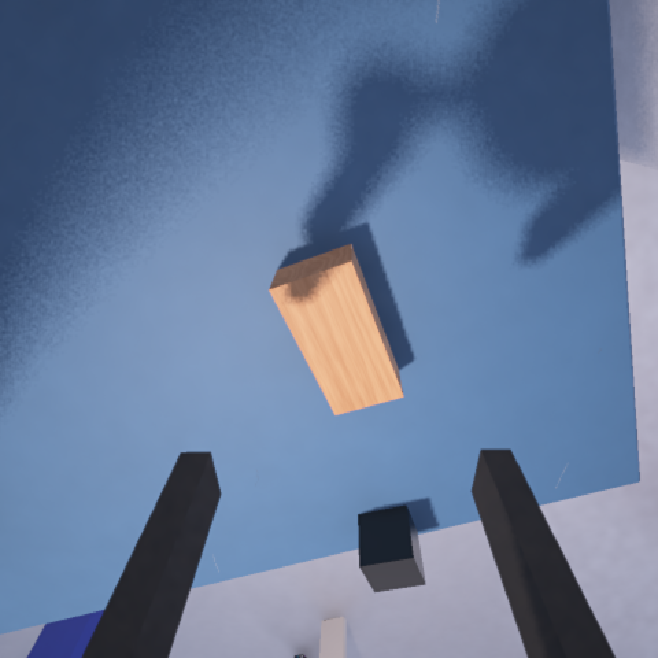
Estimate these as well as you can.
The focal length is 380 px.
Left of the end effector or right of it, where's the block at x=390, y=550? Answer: Right
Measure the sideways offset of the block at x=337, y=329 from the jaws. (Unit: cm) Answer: 0.4 centimetres left
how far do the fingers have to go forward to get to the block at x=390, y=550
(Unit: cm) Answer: Roughly 7.7 centimetres
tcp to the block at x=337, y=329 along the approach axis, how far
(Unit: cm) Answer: Roughly 7.7 centimetres
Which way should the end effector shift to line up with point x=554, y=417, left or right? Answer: Right
